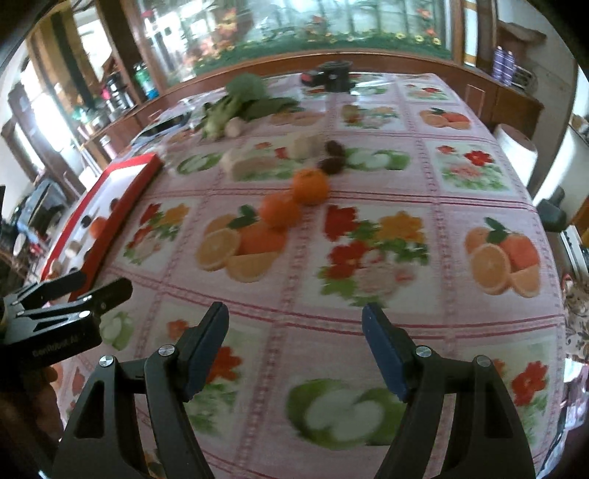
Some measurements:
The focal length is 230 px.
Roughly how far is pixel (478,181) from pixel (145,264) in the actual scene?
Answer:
My estimate is 37.3 centimeters.
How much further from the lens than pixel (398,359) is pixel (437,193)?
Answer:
Pixel (437,193) sits 11.7 centimeters further back.
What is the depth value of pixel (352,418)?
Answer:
Somewhere near 10.7 centimeters.
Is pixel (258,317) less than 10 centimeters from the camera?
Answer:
no
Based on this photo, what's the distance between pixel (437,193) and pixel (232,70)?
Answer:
About 128.5 centimeters.
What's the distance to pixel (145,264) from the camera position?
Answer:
21.0 centimeters.
